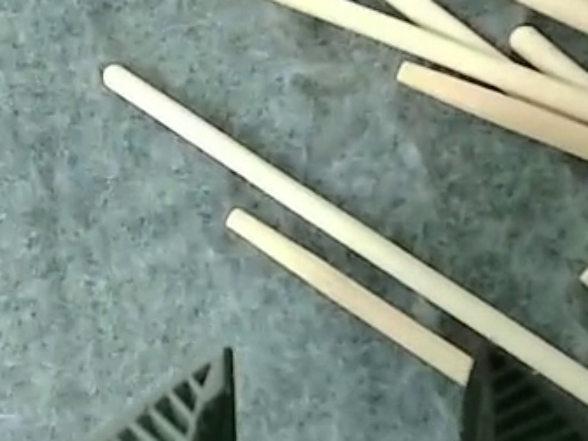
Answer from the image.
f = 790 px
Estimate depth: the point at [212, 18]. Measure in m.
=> 0.182 metres
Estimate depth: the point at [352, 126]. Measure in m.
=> 0.171 metres
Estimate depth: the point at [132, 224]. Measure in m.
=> 0.179 metres
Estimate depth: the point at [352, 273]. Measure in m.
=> 0.167 metres
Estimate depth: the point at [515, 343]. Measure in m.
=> 0.155 metres
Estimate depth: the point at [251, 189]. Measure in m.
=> 0.174 metres
